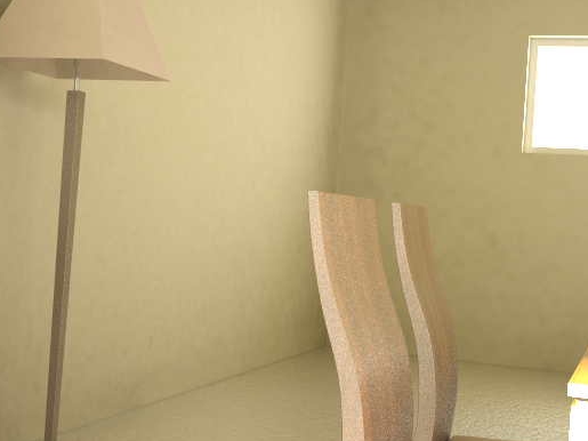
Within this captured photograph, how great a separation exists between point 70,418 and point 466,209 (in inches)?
153

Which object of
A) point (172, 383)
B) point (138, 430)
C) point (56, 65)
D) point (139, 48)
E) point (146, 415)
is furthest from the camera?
point (172, 383)

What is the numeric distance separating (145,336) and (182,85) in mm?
1261

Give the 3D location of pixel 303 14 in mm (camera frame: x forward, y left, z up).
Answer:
(6719, -61, 1376)

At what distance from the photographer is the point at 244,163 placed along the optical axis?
594 centimetres

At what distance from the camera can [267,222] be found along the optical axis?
636 cm

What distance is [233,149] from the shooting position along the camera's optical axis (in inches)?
227

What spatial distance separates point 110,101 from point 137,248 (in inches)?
29.0

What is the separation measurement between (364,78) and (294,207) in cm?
140

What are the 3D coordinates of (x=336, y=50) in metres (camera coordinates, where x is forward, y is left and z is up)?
(7.46, -0.31, 1.26)

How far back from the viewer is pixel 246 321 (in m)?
6.12

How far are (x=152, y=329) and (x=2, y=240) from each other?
1.34 m

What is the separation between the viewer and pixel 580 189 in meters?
7.10

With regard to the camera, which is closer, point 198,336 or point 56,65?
point 56,65

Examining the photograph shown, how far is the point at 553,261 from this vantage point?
715 cm

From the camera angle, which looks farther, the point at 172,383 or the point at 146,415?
the point at 172,383

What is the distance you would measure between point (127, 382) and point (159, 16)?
173 centimetres

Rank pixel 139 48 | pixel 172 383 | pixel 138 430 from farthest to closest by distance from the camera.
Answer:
pixel 172 383, pixel 138 430, pixel 139 48

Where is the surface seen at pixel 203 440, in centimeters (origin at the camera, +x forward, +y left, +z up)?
(431, 38, -93)

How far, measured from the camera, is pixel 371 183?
7606mm

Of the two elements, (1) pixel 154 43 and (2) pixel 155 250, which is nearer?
(1) pixel 154 43

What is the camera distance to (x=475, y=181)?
7.35 meters

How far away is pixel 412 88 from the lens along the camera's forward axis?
751 cm
